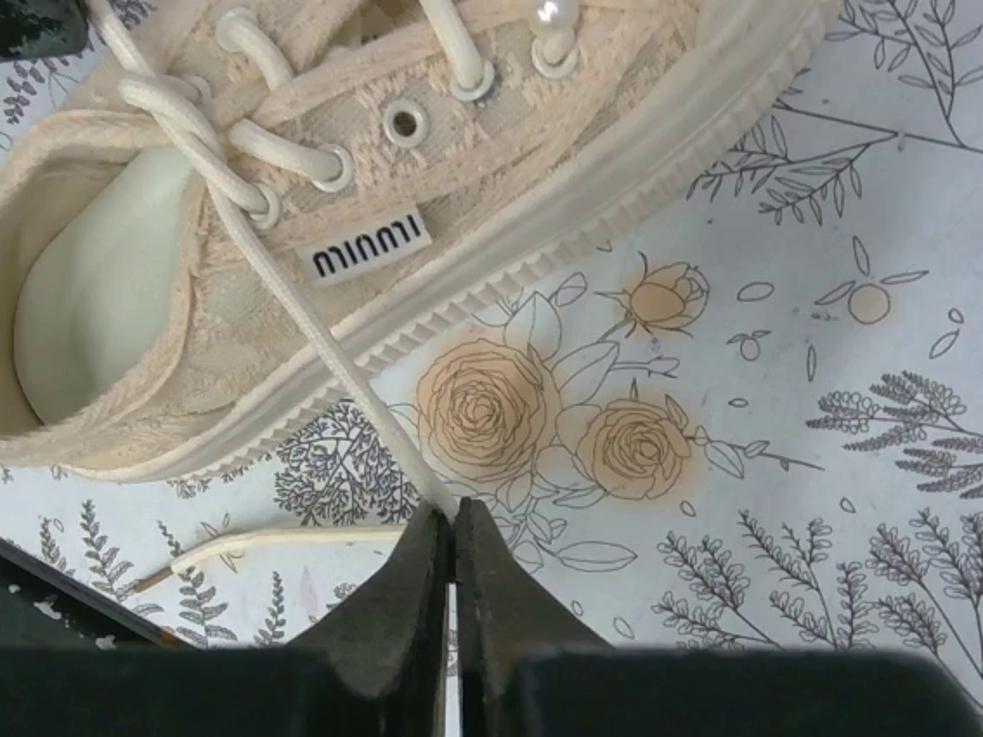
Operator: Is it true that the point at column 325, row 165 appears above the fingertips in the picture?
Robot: Yes.
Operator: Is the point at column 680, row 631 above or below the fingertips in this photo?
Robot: Below.
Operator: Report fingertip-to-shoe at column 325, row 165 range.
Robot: 7.2 cm.
